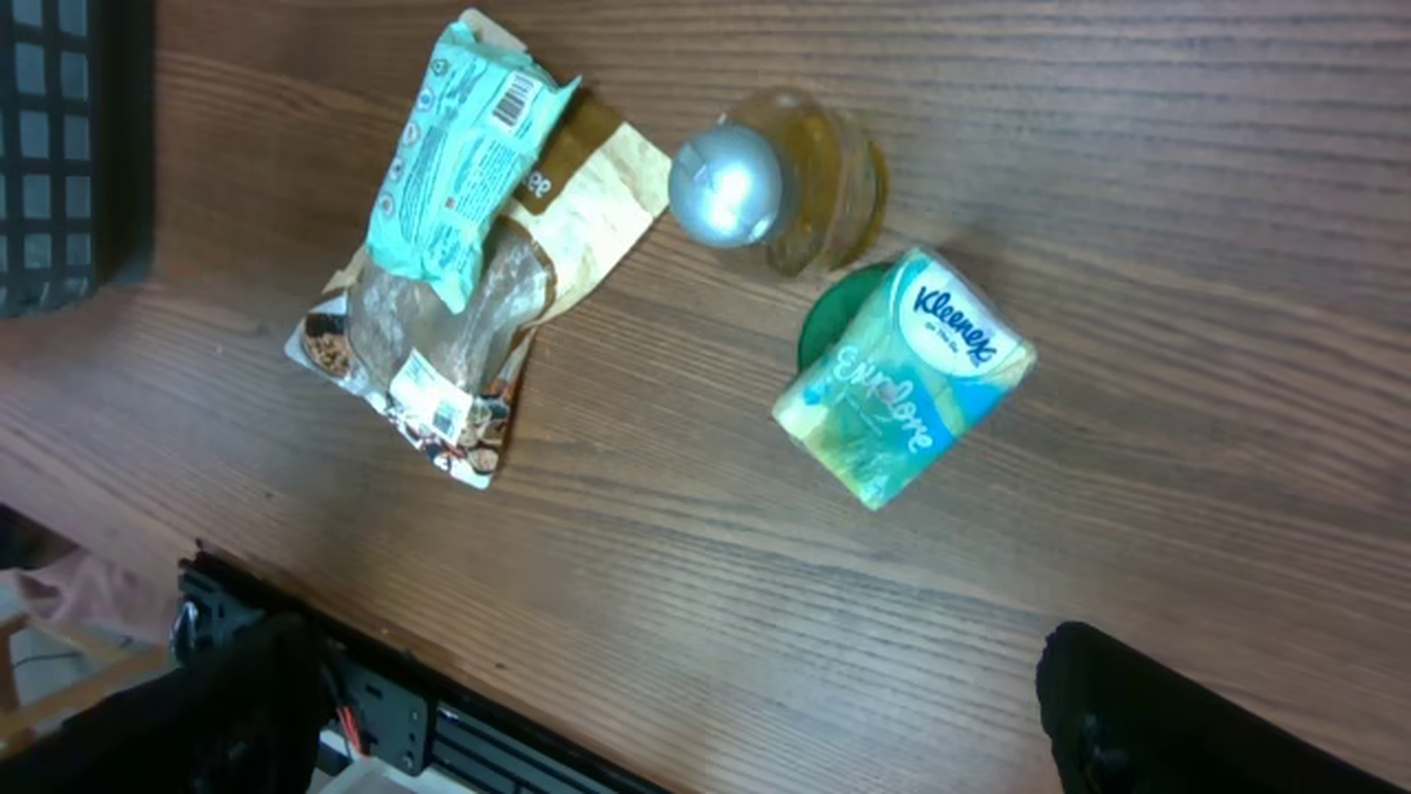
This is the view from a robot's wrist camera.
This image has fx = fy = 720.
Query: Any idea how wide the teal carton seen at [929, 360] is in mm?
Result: 50 mm
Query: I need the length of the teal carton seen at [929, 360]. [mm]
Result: 73 mm
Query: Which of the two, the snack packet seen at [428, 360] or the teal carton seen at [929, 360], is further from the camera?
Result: The snack packet
